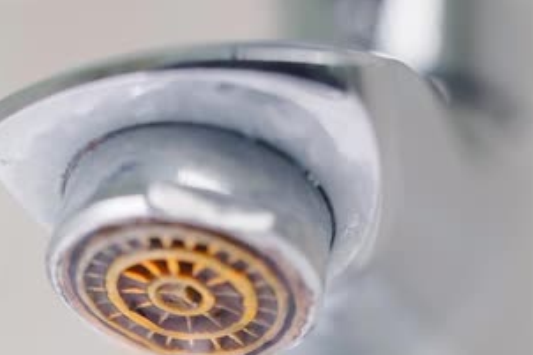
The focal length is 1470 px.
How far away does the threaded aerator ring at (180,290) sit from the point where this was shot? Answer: Approximately 13.1 cm.
